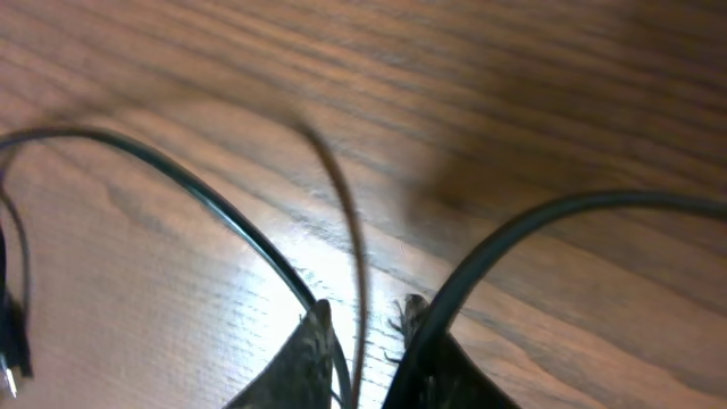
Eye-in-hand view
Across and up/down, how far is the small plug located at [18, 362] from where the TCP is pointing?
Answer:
Correction is 17.0 centimeters left and 7.7 centimeters down.
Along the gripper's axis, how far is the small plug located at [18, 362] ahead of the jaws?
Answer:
Around 6.0 centimeters to go.
